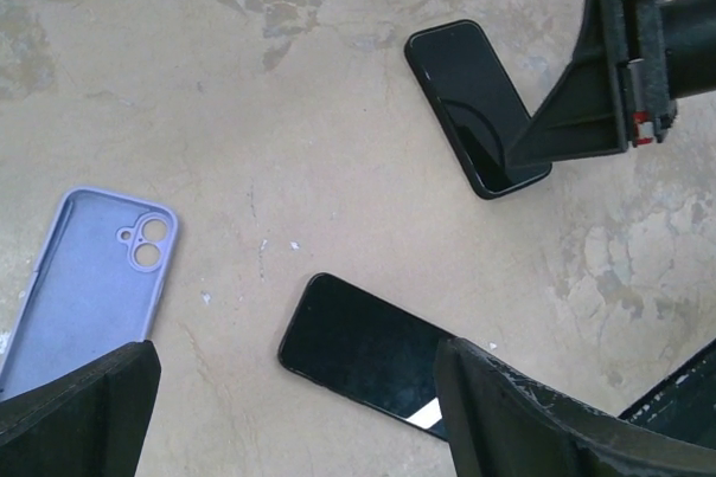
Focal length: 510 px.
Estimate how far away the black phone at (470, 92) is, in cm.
42.0
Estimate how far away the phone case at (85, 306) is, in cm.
31.2
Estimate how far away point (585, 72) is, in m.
0.307
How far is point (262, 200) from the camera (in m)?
0.361
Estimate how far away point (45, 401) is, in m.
0.095
